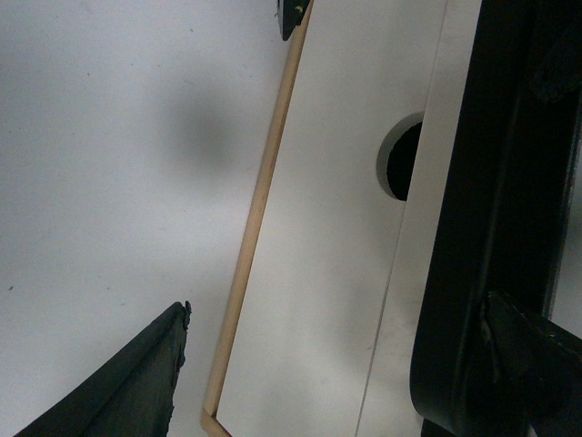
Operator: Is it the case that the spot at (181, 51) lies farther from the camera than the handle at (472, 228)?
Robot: yes
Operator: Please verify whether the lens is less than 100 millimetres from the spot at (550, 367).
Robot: yes
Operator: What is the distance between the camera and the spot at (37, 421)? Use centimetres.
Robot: 6.4 centimetres
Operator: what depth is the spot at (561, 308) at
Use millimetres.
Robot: 96 millimetres
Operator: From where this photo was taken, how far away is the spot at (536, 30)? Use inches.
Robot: 3.7 inches
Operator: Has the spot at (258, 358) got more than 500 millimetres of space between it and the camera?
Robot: no
